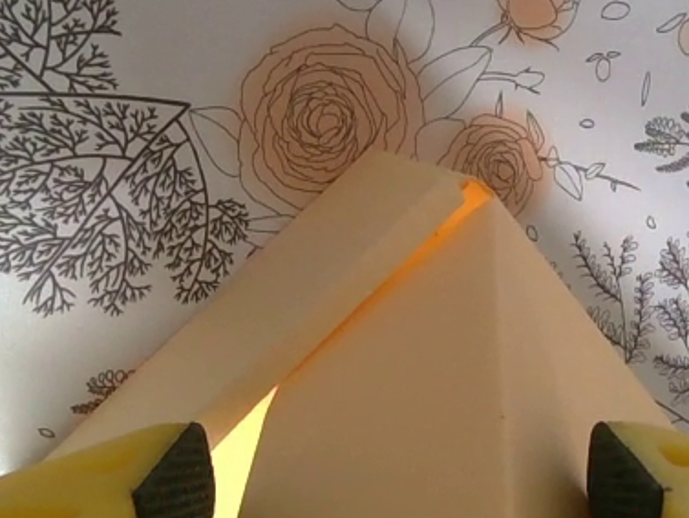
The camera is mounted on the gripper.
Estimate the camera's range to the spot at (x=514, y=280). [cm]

Approximately 12.1 cm.

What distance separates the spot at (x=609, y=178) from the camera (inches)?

Looks like 6.9 in.

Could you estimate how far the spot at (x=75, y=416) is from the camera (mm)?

Looks like 148 mm.

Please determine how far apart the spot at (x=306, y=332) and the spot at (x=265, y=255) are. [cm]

Best guess: 3.2 cm.

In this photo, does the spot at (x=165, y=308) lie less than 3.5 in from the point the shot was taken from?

no

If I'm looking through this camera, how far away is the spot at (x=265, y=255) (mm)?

Around 148 mm.

